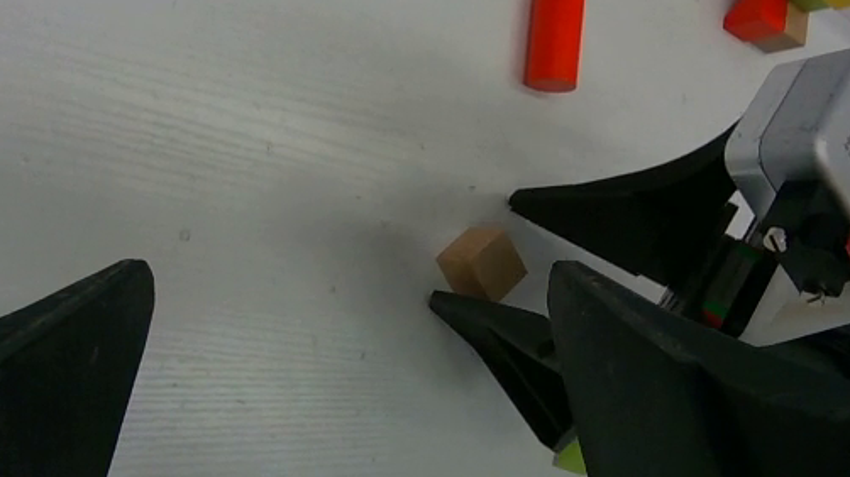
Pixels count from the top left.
Moving the red cylinder at pixel (556,36) away from the photo's centre by pulling: which side is the puller on, right or left?
right

Placing a thin print of this photo face down on a lightbox and looking down through the paper, which side would the red cylinder at pixel (556,36) appear on: right or left?
left

